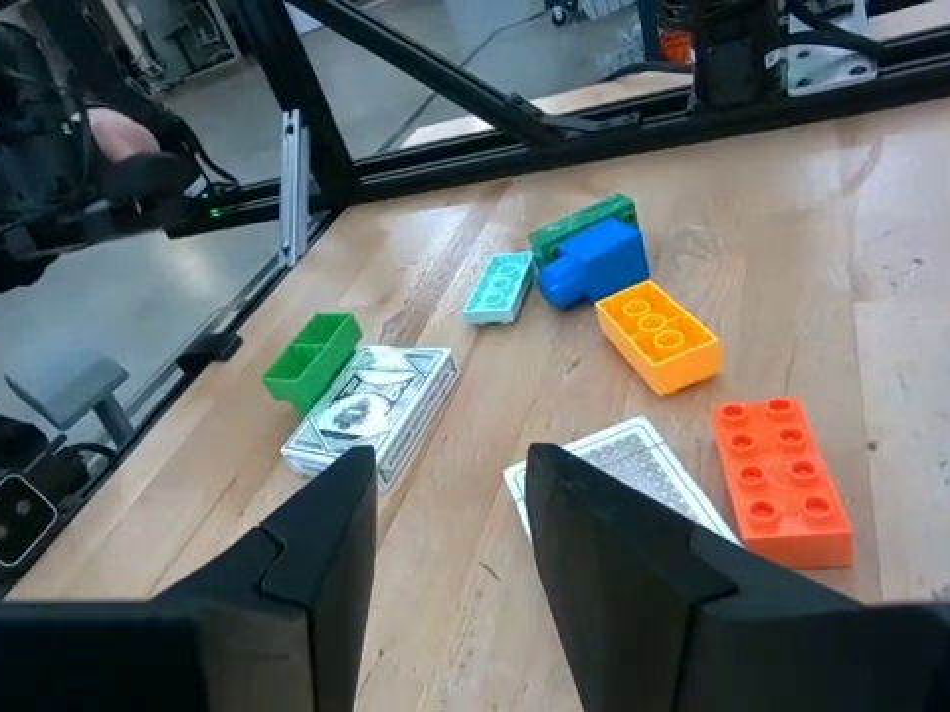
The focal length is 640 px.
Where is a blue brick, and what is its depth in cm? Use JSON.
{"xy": [596, 266], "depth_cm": 36.3}
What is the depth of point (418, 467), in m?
0.328
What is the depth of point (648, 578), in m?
0.064
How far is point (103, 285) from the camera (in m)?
3.240
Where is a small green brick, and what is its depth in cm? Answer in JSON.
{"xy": [614, 206], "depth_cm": 39.1}
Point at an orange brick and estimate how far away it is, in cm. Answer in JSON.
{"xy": [786, 503], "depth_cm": 21.6}
